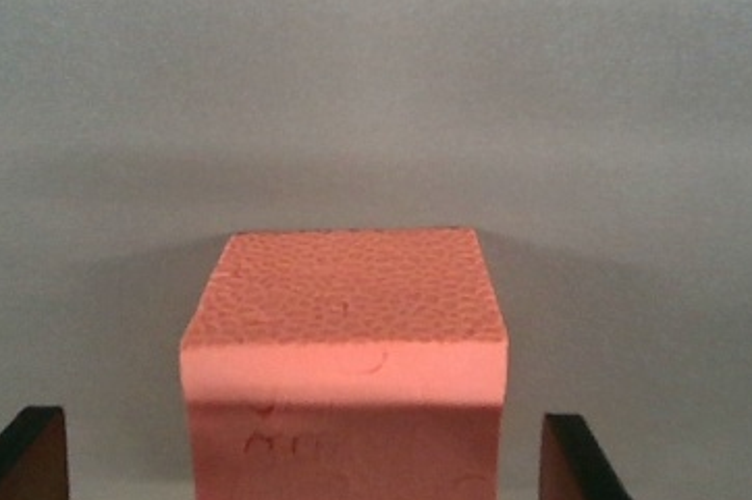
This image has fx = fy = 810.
Input: Please report the distance between the lens and the red-pink block at (345,351). Reply in plain English.
Output: About 14.2 cm.
Input: Before approaching the red-pink block at (345,351), how far must I move horizontally and vertically to be lined up? Reply in plain English.
Output: 0.9 cm right and 2.9 cm up in the gripper frame.
